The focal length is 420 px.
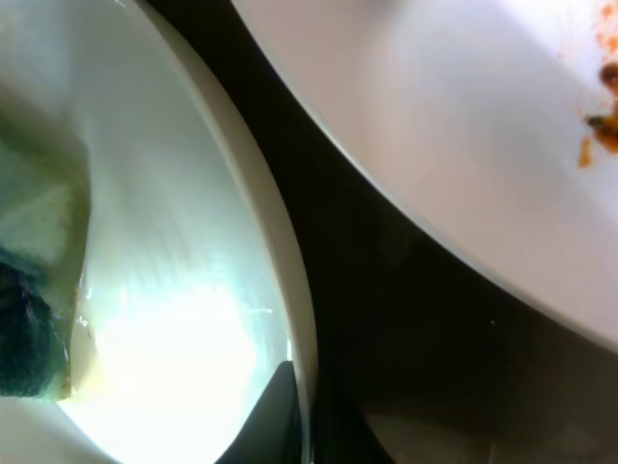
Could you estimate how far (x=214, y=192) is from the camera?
0.095 meters

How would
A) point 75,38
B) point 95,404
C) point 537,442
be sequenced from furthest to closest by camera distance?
1. point 95,404
2. point 75,38
3. point 537,442

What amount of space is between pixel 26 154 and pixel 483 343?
0.129 metres

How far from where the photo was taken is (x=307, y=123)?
0.277ft

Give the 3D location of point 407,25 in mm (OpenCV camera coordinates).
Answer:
(14, -29, 58)

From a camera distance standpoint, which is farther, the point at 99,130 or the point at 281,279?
the point at 99,130

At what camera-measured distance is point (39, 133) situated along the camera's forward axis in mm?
120

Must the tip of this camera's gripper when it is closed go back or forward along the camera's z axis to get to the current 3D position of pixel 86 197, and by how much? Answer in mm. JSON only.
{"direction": "forward", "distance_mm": 24}

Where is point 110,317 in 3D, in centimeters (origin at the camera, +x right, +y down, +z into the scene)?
(-6.3, 2.7, 13.2)

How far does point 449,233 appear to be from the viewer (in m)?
0.054

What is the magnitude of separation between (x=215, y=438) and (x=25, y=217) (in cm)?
8.7

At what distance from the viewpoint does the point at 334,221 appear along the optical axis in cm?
8.8

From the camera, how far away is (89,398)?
15.3cm

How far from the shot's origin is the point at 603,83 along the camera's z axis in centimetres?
5.5

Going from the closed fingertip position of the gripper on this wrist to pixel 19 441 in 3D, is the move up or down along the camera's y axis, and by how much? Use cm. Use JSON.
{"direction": "down", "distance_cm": 5.0}

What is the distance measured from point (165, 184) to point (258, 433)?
64 mm

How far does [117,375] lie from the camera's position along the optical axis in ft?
0.458

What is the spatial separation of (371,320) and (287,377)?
2.1 cm

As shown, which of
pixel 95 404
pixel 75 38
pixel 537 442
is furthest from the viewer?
pixel 95 404

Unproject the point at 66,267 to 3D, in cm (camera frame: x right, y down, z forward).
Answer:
(-7.6, 1.1, 13.0)

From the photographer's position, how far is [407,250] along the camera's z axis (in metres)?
0.082

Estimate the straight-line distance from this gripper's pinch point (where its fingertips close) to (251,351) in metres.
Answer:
0.017

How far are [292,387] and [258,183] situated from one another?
1.62 inches

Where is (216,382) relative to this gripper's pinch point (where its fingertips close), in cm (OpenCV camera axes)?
(-2.5, 0.7, 2.1)

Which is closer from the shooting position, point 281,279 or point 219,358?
point 281,279

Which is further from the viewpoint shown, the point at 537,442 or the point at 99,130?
the point at 99,130

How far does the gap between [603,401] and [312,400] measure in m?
0.051
